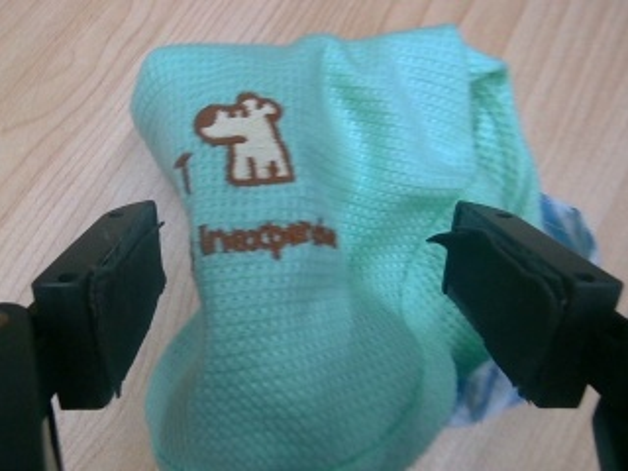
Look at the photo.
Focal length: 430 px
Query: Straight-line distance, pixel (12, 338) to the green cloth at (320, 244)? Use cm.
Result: 6.1 centimetres.
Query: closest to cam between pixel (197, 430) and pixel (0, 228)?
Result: Pixel (197, 430).
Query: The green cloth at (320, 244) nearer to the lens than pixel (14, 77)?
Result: Yes.
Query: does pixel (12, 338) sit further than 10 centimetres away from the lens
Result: No.
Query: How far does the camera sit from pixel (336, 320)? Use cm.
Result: 10.0 centimetres.
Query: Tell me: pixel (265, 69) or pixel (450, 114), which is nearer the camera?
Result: Pixel (265, 69).
